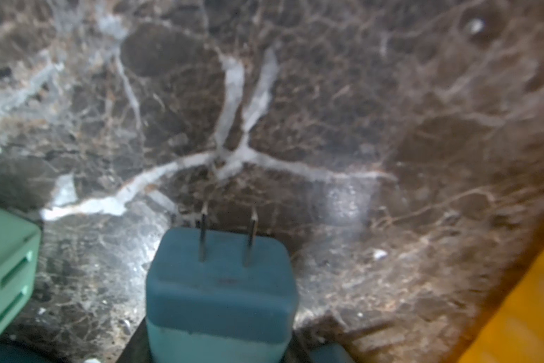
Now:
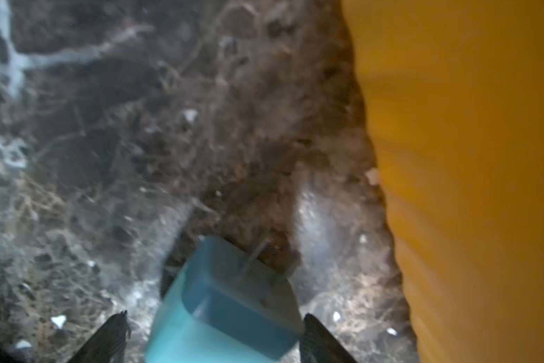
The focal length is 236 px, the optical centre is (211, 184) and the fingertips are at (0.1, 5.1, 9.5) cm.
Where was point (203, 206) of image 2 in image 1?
[339, 318]
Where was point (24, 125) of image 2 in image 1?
[214, 204]
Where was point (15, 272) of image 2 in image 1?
[123, 310]
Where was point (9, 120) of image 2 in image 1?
[200, 195]
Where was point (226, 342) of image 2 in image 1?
out of view
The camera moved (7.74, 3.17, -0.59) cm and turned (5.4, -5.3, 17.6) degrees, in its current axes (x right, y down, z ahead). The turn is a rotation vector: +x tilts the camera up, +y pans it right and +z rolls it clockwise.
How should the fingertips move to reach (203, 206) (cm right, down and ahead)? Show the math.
Same point in image 1: (339, 318)
Lens distortion: small
With the camera's turn undone = (339, 318) rotated by (-5.4, 5.3, -17.6) degrees = (420, 304)
Disparity in x = 420 - 203 = 217 px
Pixels from centre = 420 - 211 = 209 px
Depth = (focal length * move right - pixels from centre * move ahead) / disparity = (236 * 7.74 - 209 * (-0.59)) / 217 = (1826.64 - (-123.31)) / 217 = 1949.95 / 217 = 9.0 cm
Right of the camera = (x - centre x) * depth / focal length = (203 - 211) * 9.0 / 236 = -0.3 cm
Down from the camera = (y - centre y) * depth / focal length = (206 - 184) * 9.0 / 236 = 0.8 cm
Offset = (right, down, depth) - fingertips = (-0.3, 0.8, 9.0) - (0.1, 5.1, 9.5) = (-0.4, -4.3, -0.5) cm
If I closed now, would that point be between the fingertips? no
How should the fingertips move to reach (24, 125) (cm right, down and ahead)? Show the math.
Same point in image 1: (214, 204)
Lens distortion: small
With the camera's turn undone = (214, 204) rotated by (-5.4, 5.3, -17.6) degrees = (245, 221)
Disparity in x = 245 - 24 = 221 px
Pixels from centre = 245 - 211 = 34 px
Depth = (focal length * move right - pixels from centre * move ahead) / disparity = (236 * 7.74 - 34 * (-0.59)) / 221 = (1826.64 - (-20.06)) / 221 = 1846.7 / 221 = 8.4 cm
Right of the camera = (x - centre x) * depth / focal length = (24 - 211) * 8.4 / 236 = -6.7 cm
Down from the camera = (y - centre y) * depth / focal length = (125 - 184) * 8.4 / 236 = -2.1 cm
Offset = (right, down, depth) - fingertips = (-6.7, -2.1, 8.4) - (0.1, 5.1, 9.5) = (-6.8, -7.2, -1.1) cm
If I closed now, would that point be between the fingertips? no
